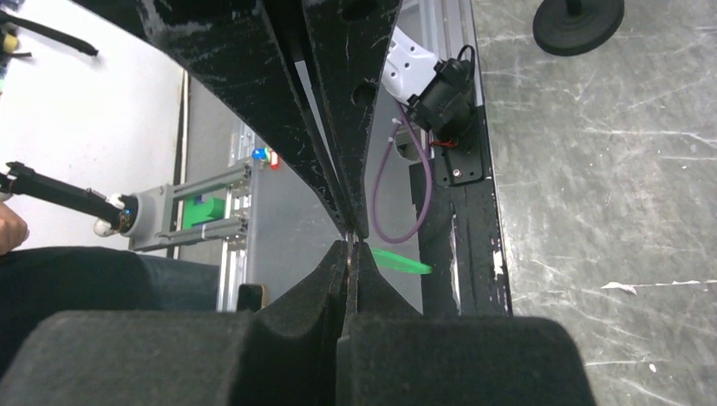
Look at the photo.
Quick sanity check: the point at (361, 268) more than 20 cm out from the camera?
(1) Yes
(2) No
2
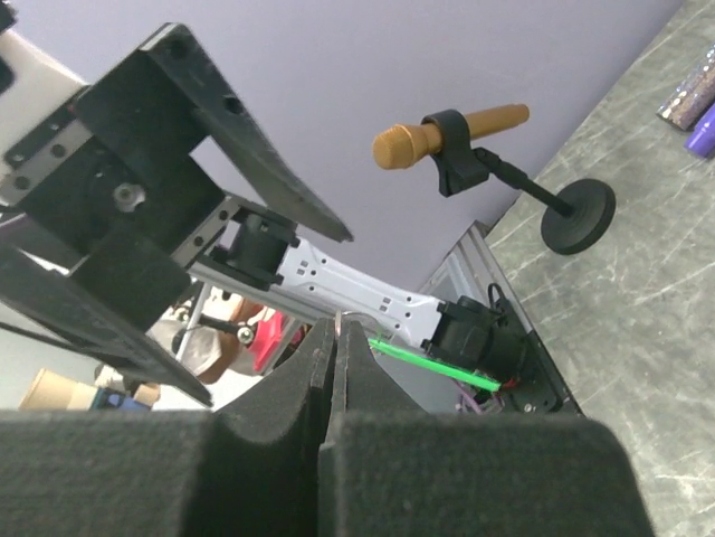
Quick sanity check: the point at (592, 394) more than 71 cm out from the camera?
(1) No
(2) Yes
1
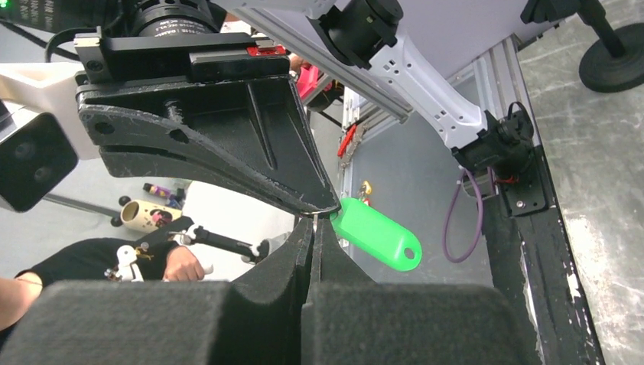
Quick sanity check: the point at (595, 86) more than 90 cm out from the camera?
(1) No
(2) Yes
1
